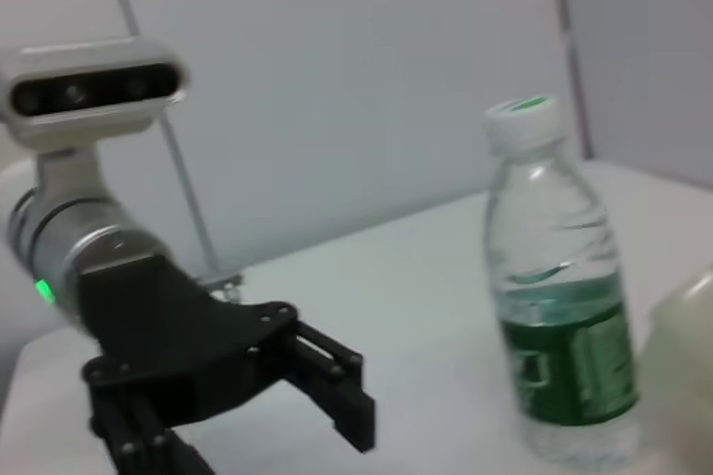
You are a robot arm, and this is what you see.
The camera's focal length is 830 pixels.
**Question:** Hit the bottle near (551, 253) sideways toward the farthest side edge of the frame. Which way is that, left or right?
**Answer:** left

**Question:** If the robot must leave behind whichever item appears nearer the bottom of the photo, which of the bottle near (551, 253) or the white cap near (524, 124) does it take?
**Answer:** the white cap

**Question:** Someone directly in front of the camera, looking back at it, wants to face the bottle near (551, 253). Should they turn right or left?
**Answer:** left

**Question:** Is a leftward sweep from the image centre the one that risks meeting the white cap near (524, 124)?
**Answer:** no

